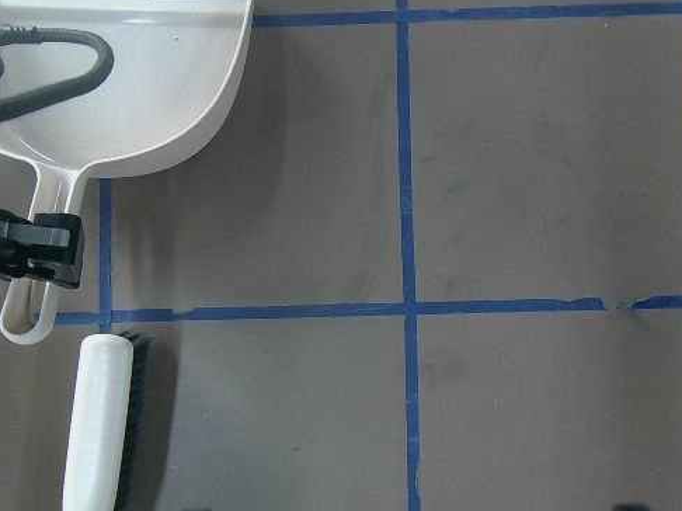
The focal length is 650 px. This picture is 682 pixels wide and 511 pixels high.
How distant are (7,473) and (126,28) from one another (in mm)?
371

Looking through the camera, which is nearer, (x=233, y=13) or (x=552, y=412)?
(x=552, y=412)

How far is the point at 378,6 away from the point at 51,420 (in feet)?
1.395

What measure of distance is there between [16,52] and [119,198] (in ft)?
0.489

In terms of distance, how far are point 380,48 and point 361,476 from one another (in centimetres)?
34.4

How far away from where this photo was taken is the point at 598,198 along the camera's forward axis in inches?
20.20

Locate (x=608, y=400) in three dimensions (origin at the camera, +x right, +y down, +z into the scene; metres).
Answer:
(0.210, 0.114, 0.498)

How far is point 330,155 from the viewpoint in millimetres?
528

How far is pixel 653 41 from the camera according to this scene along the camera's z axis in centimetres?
52.2

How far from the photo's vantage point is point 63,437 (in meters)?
0.519

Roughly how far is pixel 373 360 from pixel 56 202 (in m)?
0.263

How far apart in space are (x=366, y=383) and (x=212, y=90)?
26.8 centimetres

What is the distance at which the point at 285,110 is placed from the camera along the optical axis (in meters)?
0.534

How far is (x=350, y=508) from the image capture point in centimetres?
50.2

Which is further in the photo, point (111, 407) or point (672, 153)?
point (672, 153)

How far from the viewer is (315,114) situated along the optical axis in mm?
532

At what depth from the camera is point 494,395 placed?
50.3cm

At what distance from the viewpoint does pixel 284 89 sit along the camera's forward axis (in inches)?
21.07

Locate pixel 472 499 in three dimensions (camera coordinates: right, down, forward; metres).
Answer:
(0.103, 0.191, 0.497)

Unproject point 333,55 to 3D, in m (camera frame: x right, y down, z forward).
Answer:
(-0.006, -0.163, 0.536)

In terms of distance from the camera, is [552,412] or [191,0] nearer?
[552,412]
